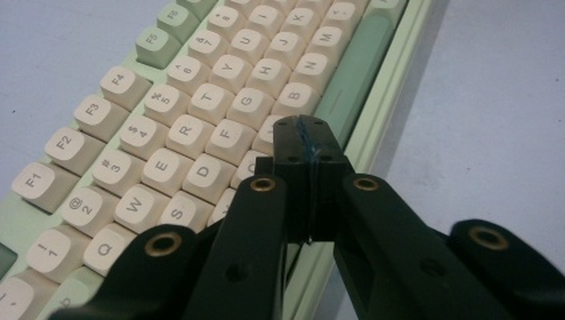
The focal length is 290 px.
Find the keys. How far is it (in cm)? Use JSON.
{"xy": [200, 100], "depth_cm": 13.3}
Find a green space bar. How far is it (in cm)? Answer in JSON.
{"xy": [349, 74], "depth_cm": 13.0}
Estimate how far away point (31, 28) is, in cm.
24.6
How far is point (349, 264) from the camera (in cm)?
7.6
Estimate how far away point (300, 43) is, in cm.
14.3
